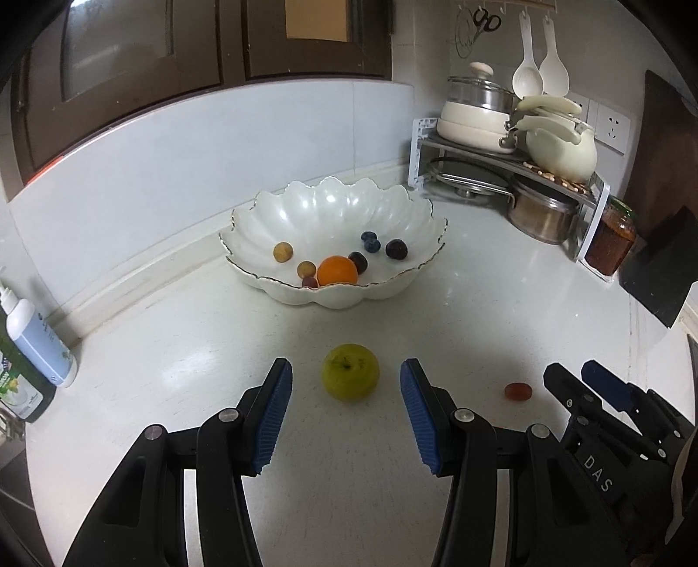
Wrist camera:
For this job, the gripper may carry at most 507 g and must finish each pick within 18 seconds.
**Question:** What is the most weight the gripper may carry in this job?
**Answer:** The gripper may carry at most 507 g.

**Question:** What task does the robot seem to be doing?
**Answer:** It seems to be picking up fruit from the counter, likely to put it in the bowl.

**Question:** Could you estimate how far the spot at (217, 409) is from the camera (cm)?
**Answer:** 21.3

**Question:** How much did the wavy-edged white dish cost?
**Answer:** Can't tell from the photo.

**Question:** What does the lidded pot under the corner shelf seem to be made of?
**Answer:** It seems to be made of shiny metal, such as stainless steel.

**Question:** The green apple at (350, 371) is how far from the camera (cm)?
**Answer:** 20.1

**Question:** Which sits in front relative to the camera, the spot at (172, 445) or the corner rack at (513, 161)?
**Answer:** spot at (172, 445)

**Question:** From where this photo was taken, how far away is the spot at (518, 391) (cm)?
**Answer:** 20.5

